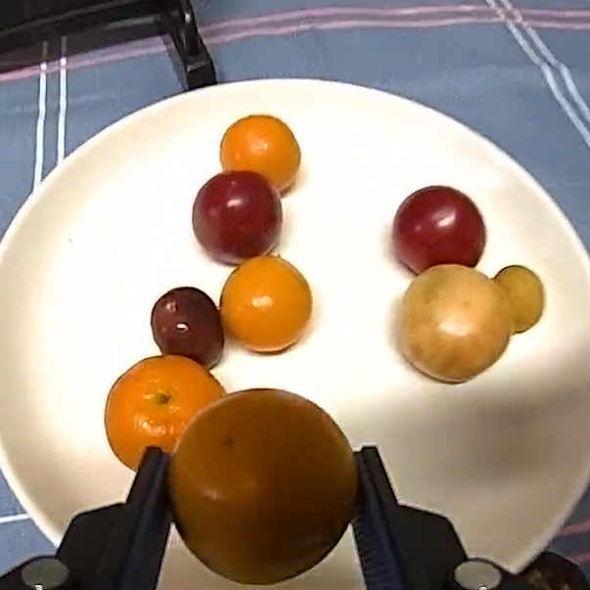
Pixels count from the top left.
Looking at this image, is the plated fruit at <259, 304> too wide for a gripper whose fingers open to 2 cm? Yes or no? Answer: yes
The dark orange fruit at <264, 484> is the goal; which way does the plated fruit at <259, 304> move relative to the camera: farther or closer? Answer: closer
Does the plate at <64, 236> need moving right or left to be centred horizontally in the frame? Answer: right
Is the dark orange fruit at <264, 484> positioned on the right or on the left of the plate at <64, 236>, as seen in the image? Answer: right
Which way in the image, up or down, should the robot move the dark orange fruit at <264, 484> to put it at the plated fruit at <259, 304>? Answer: up
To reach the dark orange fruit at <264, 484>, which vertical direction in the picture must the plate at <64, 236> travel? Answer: down
